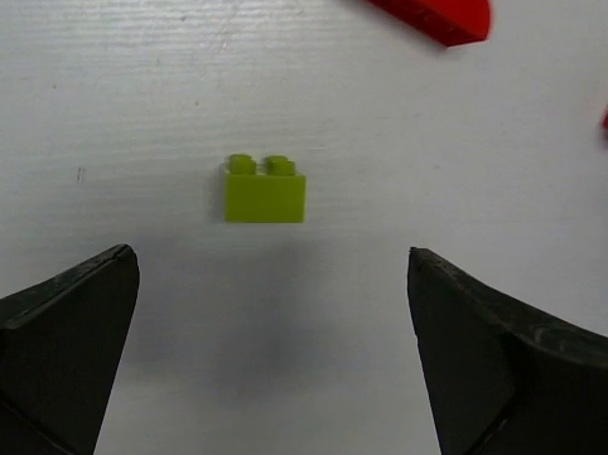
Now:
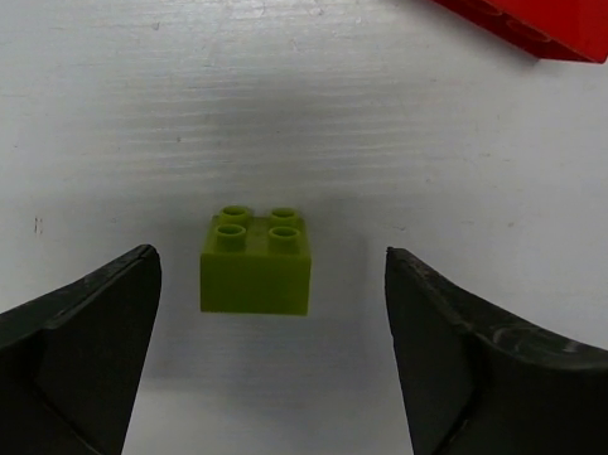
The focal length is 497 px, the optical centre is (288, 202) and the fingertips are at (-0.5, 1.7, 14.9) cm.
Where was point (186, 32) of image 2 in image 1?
[204, 23]
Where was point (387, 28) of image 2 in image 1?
[345, 24]
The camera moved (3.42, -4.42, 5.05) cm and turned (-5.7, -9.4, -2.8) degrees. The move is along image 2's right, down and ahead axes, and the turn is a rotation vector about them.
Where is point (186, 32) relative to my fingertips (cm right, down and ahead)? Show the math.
In image 1: (204, 23)
Lens distortion: small
With the camera's turn undone = (204, 23) rotated by (5.7, 9.4, 2.8) degrees = (295, -34)
Shift in x = 295 − 186 = 109 px
Pixels from centre = 295 − 288 = 7 px
Depth = (focal length × move right − pixels from centre × move ahead) ÷ shift = (497 × 3.42 − 7 × 5.05) ÷ 109 = (1699.74 − 35.35) ÷ 109 = 1664.39 ÷ 109 = 15.3 cm
Right of the camera = (x − centre x) × depth ÷ focal length = (186 − 288) × 15.3 ÷ 497 = -3.1 cm
Down from the camera = (y − centre y) × depth ÷ focal length = (32 − 202) × 15.3 ÷ 497 = -5.2 cm
From the fingertips = (right, down, depth) − fingertips = (-3.1, -5.2, 15.3) − (-0.5, 1.7, 14.9) = (-2.6, -6.9, 0.4) cm
Would the fingertips close on that exact spot? no
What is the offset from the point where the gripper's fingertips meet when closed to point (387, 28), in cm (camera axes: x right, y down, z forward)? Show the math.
In image 1: (345, 24)
Lens distortion: small
With the camera's turn undone = (345, 24) rotated by (5.7, 9.4, 2.8) degrees = (445, -36)
Shift in y = -36 − 28 = -64 px
Pixels from centre = -36 − 202 = -238 px
Depth = (focal length × move down − pixels from centre × move ahead) ÷ shift = (497 × (-4.42) − (-238) × 5.05) ÷ (-64) = (-2196.74 − (-1201.9)) ÷ (-64) = -994.84 ÷ (-64) = 15.5 cm
Right of the camera = (x − centre x) × depth ÷ focal length = (387 − 288) × 15.5 ÷ 497 = 3.1 cm
Down from the camera = (y − centre y) × depth ÷ focal length = (28 − 202) × 15.5 ÷ 497 = -5.4 cm
From the fingertips = (right, down, depth) − fingertips = (3.1, -5.4, 15.5) − (-0.5, 1.7, 14.9) = (3.6, -7.1, 0.6) cm
Would the fingertips close on that exact spot? no
